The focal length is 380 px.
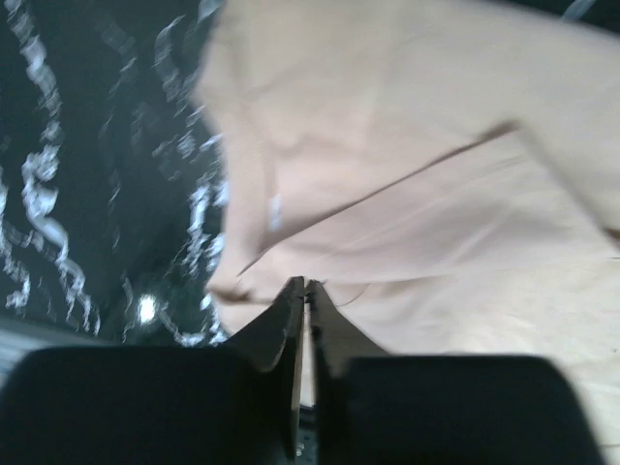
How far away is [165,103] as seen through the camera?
21.8 cm

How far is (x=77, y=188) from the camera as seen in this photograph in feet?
0.853

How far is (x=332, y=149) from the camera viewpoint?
0.727 ft

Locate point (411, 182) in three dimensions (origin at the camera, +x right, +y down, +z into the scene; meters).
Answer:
(0.060, -0.032, 0.226)

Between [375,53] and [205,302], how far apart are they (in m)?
0.224

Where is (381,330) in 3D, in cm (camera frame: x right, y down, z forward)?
(5.6, 7.6, 30.2)

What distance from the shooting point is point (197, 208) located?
257 millimetres

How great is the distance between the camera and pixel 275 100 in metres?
0.209

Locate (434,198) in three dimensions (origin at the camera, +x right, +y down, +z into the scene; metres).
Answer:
(0.075, -0.023, 0.230)

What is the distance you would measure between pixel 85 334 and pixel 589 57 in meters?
0.428

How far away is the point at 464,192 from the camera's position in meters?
0.225

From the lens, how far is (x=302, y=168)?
23.0 cm

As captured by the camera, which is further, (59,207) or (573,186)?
(59,207)

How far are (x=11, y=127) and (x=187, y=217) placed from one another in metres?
0.123

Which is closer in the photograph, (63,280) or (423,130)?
(423,130)

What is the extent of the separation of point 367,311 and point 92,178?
8.60 inches

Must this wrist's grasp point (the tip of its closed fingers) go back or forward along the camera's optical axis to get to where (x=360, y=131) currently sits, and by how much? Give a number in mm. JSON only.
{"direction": "forward", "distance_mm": 64}

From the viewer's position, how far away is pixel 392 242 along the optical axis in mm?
252

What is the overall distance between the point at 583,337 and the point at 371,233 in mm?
184

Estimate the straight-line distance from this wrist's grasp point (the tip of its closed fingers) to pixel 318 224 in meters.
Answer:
0.106

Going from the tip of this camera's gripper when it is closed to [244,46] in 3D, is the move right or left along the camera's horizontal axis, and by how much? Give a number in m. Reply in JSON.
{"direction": "left", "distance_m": 0.033}

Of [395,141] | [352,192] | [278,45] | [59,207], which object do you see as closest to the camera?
[278,45]

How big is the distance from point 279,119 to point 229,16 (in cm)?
5.6

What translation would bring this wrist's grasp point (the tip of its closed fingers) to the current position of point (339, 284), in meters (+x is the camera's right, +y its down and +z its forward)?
(0.023, 0.016, 0.129)

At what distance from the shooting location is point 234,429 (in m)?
0.034

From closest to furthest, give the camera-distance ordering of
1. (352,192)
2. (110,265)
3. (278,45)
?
(278,45)
(352,192)
(110,265)

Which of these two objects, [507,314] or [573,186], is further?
[507,314]
